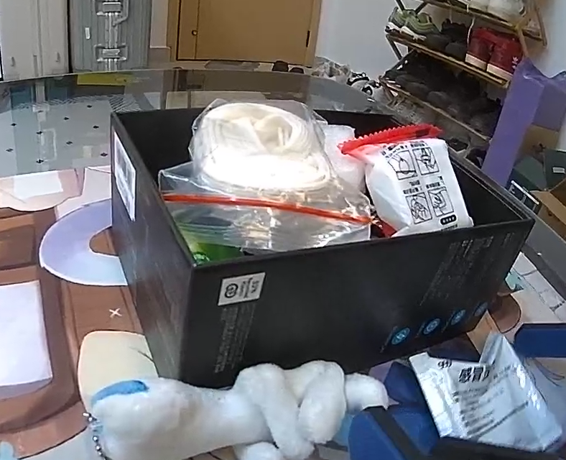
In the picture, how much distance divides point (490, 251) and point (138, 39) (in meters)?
1.858

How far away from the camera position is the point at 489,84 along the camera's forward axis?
155.6 cm

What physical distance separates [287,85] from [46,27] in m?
1.424

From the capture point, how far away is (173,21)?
7.219ft

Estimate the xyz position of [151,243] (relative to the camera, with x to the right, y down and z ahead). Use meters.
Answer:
(-0.044, 0.004, 0.144)

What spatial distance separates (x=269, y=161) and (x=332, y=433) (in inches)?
3.63

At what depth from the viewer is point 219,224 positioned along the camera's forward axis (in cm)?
14.8

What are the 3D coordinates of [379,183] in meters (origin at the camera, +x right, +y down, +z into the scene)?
(0.044, -0.021, 0.198)

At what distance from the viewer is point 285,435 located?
0.401 ft

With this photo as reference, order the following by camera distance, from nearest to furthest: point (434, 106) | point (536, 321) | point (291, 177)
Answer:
1. point (291, 177)
2. point (536, 321)
3. point (434, 106)

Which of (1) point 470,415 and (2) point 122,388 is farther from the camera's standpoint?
(1) point 470,415

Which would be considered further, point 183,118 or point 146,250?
point 183,118

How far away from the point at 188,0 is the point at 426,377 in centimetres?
244.6

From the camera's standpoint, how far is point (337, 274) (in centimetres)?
13.8

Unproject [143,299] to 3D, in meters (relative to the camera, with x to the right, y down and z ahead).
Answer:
(-0.056, 0.028, 0.171)

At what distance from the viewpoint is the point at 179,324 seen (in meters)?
0.126

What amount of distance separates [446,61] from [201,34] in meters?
1.395

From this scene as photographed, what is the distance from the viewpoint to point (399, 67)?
1865 millimetres

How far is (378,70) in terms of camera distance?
7.385ft

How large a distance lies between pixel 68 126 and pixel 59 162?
0.084 m

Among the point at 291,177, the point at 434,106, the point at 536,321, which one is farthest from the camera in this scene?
the point at 434,106

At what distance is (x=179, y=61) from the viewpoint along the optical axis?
232.4cm

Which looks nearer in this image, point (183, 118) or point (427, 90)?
point (183, 118)
